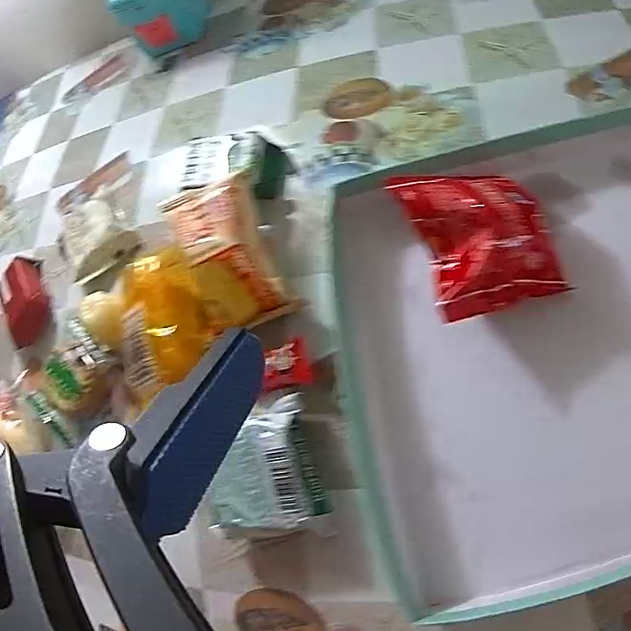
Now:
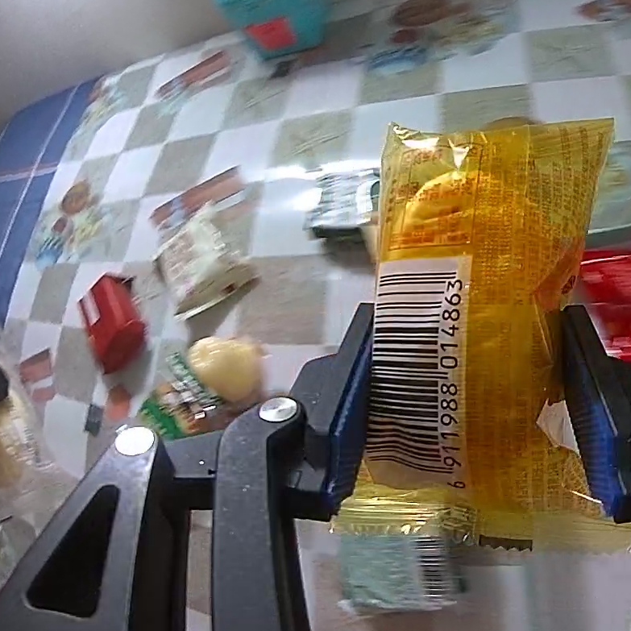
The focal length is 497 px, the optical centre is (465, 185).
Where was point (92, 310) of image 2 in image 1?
[6, 291]
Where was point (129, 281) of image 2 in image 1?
[39, 264]
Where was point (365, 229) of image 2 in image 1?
[222, 185]
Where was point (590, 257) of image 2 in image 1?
[407, 181]
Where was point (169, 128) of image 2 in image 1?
[73, 127]
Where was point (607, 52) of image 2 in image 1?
[451, 15]
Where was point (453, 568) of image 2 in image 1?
[304, 482]
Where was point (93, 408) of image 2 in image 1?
[11, 385]
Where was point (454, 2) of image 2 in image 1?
out of view
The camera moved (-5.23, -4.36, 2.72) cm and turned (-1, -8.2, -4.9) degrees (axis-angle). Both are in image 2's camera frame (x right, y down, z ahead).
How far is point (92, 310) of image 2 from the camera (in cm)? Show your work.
Same point in image 1: (6, 291)
Lens distortion: too large to triangulate
Estimated depth ≈ 27.9 cm
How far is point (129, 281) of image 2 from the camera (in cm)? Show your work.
Same point in image 1: (39, 264)
Lens distortion: too large to triangulate
Estimated depth ≈ 32.0 cm
